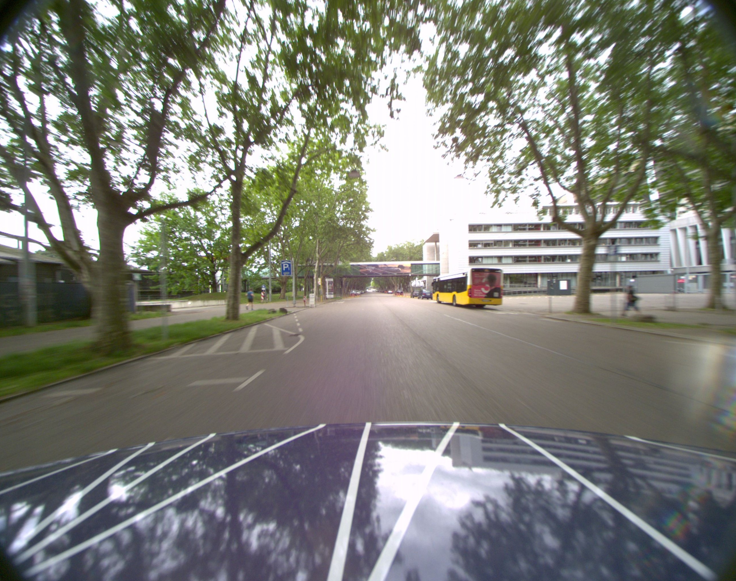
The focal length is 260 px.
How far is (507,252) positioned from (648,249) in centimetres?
2542

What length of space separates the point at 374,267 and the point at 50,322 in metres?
53.4

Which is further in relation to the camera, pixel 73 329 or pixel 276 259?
pixel 276 259

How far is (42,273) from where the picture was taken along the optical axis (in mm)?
16255

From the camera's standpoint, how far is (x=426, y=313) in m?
17.0

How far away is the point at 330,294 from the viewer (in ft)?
157

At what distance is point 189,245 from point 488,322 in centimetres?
3788

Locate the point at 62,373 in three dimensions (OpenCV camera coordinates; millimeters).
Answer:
(-7192, 1947, 6123)

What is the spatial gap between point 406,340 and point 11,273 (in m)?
22.7

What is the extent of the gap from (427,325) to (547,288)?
152ft

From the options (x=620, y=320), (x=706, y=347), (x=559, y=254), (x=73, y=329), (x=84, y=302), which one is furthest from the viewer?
(x=559, y=254)

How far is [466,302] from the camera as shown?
62.6 feet

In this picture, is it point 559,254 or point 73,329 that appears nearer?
point 73,329

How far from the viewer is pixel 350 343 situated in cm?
814

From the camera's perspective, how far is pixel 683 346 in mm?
7460

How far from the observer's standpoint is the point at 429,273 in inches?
2392

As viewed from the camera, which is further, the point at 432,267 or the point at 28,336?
the point at 432,267

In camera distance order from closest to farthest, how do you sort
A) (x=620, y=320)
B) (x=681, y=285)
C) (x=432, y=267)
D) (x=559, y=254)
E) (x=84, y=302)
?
1. (x=620, y=320)
2. (x=84, y=302)
3. (x=681, y=285)
4. (x=559, y=254)
5. (x=432, y=267)

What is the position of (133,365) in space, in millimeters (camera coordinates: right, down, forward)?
(-6415, 2059, 7115)

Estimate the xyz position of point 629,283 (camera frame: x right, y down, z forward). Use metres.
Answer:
(43.41, -1.21, 43.09)

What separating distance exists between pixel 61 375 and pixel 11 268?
53.2 ft

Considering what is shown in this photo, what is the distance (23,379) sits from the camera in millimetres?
5534

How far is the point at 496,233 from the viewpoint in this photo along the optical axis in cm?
4746
